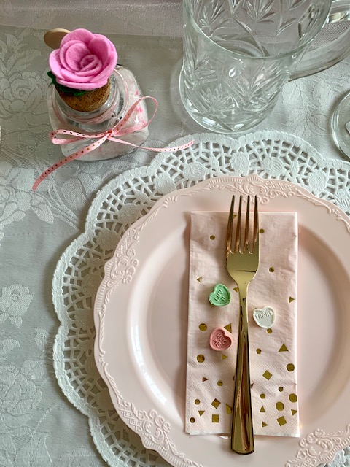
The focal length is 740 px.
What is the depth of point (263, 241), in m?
0.564
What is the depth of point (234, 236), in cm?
56.8
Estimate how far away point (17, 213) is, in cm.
60.4
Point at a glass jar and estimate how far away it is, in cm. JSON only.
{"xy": [102, 117], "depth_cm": 55.2}
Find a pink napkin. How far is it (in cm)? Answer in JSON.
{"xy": [262, 339], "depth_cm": 55.0}
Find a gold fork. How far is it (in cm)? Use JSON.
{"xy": [241, 276], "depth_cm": 55.6}
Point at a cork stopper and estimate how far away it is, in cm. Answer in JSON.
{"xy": [87, 98], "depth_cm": 52.6}
